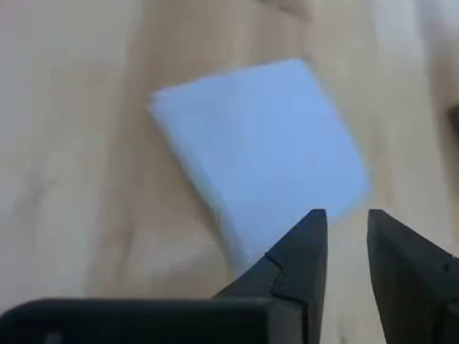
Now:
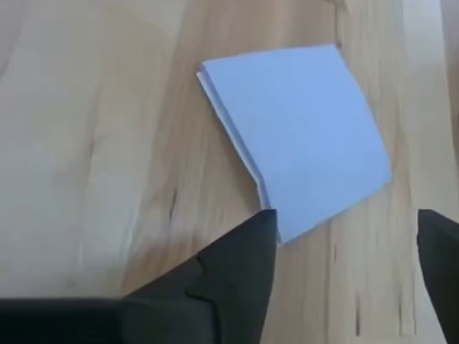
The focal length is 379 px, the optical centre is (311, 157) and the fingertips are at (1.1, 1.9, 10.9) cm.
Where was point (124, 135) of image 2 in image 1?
[73, 178]
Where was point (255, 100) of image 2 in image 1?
[213, 126]
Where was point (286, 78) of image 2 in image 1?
[247, 99]
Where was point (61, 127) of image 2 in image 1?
[0, 178]
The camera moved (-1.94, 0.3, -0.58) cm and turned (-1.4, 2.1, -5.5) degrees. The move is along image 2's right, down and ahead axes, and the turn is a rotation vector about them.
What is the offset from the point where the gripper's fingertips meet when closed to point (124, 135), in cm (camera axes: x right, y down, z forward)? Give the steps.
Same point in image 1: (73, 178)
Lens distortion: small
Corrected for the turn = (73, 178) rotated by (1.4, -2.1, 5.5) degrees = (53, 145)
Parallax in x = 53 − 124 = -71 px
Pixels from centre = 53 − 311 = -258 px
Depth = (focal length × move right − pixels from centre × move ahead) ÷ parallax = (379 × (-1.94) − (-258) × (-0.58)) ÷ (-71) = (-735.26 − 149.64) ÷ (-71) = -884.9 ÷ (-71) = 12.5 cm
Right of the camera = (x − centre x) × depth ÷ focal length = (124 − 311) × 12.5 ÷ 379 = -6.2 cm
Down from the camera = (y − centre y) × depth ÷ focal length = (135 − 157) × 12.5 ÷ 379 = -0.7 cm
Offset = (right, down, depth) − fingertips = (-6.2, -0.7, 12.5) − (1.1, 1.9, 10.9) = (-7.3, -2.6, 1.6) cm
Would the fingertips close on that exact spot? no
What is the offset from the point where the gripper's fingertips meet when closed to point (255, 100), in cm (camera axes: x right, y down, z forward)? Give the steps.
Same point in image 1: (213, 126)
Lens distortion: small
Corrected for the turn = (213, 126) rotated by (1.4, -2.1, 5.5) degrees = (202, 106)
Parallax in x = 202 − 255 = -53 px
Pixels from centre = 202 − 311 = -109 px
Depth = (focal length × move right − pixels from centre × move ahead) ÷ parallax = (379 × (-1.94) − (-109) × (-0.58)) ÷ (-53) = (-735.26 − 63.22) ÷ (-53) = -798.48 ÷ (-53) = 15.1 cm
Right of the camera = (x − centre x) × depth ÷ focal length = (255 − 311) × 15.1 ÷ 379 = -2.2 cm
Down from the camera = (y − centre y) × depth ÷ focal length = (100 − 157) × 15.1 ÷ 379 = -2.3 cm
Offset = (right, down, depth) − fingertips = (-2.2, -2.3, 15.1) − (1.1, 1.9, 10.9) = (-3.3, -4.2, 4.2) cm
Would the fingertips close on that exact spot? no
